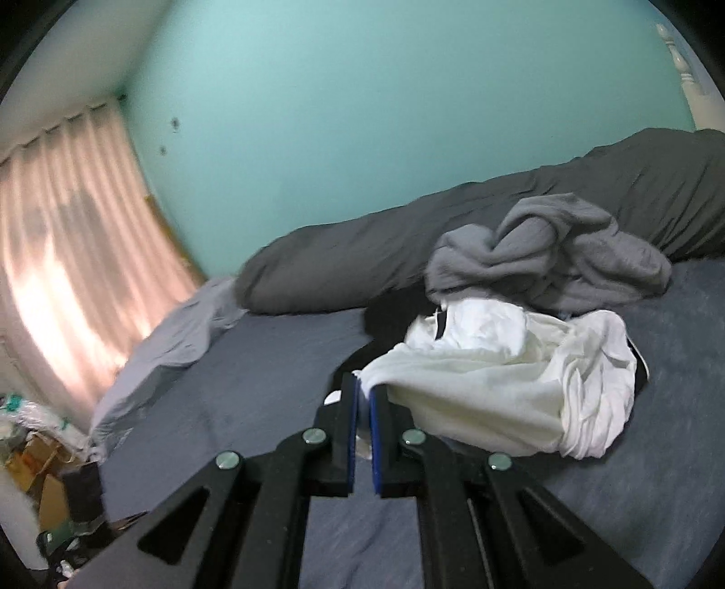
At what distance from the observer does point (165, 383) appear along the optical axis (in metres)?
0.878

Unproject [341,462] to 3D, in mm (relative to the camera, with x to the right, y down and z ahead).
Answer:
(-6, 43, 70)

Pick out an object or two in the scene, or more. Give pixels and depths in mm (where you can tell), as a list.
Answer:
- light grey sheet (181, 331): 1159 mm
- white garment (503, 385)
- pink curtain (68, 254)
- grey sweater (553, 254): 360 mm

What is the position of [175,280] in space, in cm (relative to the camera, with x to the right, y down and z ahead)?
(-134.3, -21.9, 167.3)

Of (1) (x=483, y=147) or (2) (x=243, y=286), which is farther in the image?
(2) (x=243, y=286)

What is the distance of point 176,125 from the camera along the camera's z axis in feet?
3.526

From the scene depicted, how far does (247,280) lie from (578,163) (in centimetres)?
113.2

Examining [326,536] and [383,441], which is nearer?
[383,441]

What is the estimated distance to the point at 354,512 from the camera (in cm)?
28.0

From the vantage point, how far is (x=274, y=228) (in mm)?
1203

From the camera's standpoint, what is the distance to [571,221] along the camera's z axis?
33.3 cm

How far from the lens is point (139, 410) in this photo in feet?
2.528

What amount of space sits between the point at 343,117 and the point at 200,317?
109.3cm

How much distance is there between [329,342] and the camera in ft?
2.150

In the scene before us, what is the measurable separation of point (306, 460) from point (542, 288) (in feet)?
1.530

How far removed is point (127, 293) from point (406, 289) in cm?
184.3

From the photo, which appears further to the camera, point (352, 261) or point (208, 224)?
point (208, 224)

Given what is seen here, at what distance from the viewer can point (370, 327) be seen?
1.720 ft
